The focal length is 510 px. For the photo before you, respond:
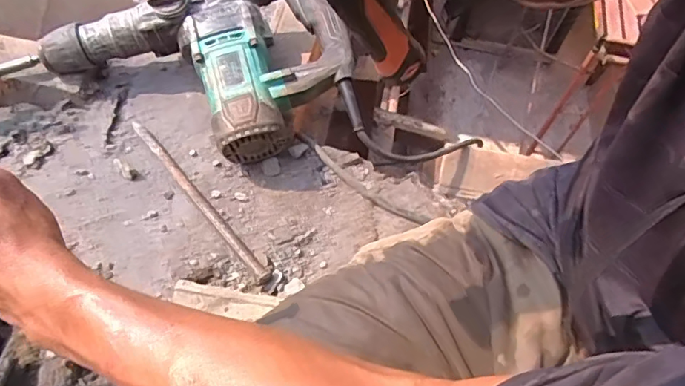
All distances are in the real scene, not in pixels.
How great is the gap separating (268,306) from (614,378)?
39.2 cm

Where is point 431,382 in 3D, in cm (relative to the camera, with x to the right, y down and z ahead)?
(4.2, 8.9, 24.2)

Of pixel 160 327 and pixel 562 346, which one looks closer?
pixel 160 327

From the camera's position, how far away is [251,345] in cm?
25.8

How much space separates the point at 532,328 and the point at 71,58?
586 millimetres

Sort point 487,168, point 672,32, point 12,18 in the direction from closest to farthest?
1. point 672,32
2. point 487,168
3. point 12,18

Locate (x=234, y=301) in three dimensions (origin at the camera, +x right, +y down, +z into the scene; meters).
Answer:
(-0.110, 0.110, 0.522)

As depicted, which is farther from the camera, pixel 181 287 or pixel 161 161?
pixel 161 161

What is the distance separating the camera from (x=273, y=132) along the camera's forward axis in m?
0.57

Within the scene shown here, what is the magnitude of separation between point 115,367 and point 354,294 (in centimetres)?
20.6

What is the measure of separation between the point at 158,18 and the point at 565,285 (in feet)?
1.72

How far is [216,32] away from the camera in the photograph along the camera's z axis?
1.957 feet

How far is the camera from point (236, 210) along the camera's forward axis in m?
0.59

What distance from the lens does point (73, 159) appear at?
608 millimetres

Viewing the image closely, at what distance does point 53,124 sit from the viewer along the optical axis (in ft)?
2.17

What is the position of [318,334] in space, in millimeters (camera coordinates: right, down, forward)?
(-19, 112, 407)

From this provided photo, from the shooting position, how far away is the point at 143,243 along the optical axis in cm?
55.8

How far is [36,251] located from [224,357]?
0.492 feet

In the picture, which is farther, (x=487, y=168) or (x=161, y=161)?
(x=487, y=168)

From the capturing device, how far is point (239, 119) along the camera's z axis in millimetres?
550

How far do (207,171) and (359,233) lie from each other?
199 millimetres

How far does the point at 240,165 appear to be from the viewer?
611mm

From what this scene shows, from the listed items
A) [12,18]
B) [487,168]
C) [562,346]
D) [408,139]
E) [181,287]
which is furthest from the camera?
[408,139]
